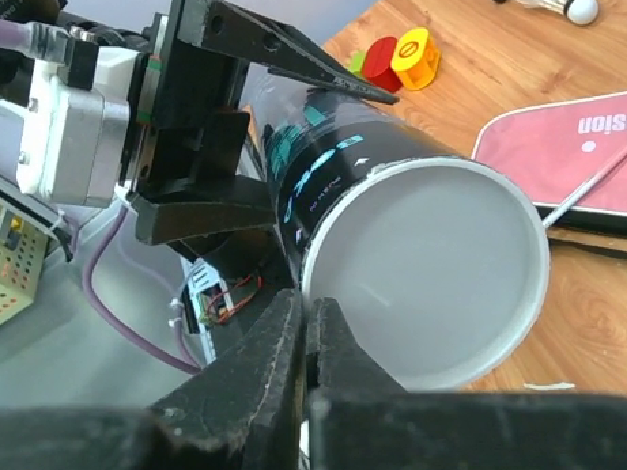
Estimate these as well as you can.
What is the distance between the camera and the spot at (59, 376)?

The spot at (59, 376) sits 69.7 cm from the camera.

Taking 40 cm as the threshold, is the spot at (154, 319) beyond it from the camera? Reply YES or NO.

YES

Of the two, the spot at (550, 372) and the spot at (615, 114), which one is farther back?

Comparing how far the spot at (550, 372) and the spot at (615, 114) are from the camera, the farther is the spot at (615, 114).

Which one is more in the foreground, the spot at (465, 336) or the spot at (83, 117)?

In the depth comparison of the spot at (465, 336) and the spot at (83, 117), the closer one is the spot at (465, 336).

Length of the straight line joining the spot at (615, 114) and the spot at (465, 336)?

Between the spot at (615, 114) and the spot at (465, 336), the distance is 38.0 cm.

